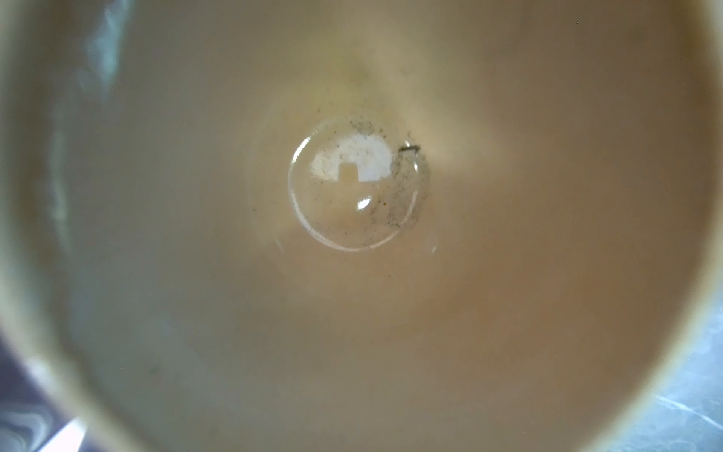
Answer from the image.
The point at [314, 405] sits 67 mm from the camera.
